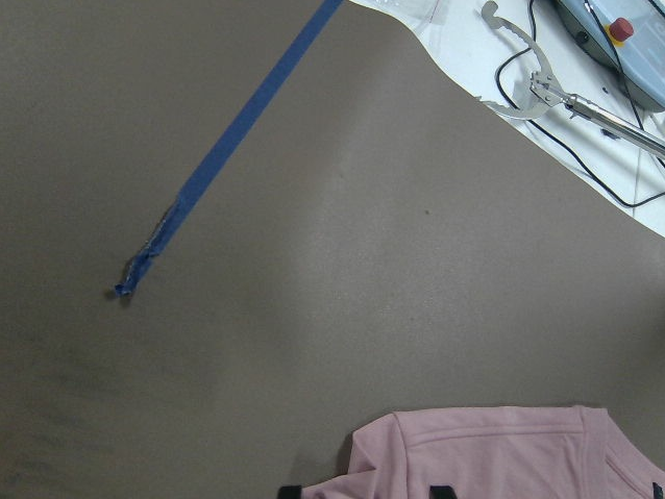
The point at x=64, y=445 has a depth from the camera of 0.18 m.
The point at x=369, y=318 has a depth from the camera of 0.26 m.
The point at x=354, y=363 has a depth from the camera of 0.25 m.
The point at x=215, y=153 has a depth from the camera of 0.26 m.
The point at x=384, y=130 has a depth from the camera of 0.31 m.
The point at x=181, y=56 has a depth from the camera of 0.27 m.
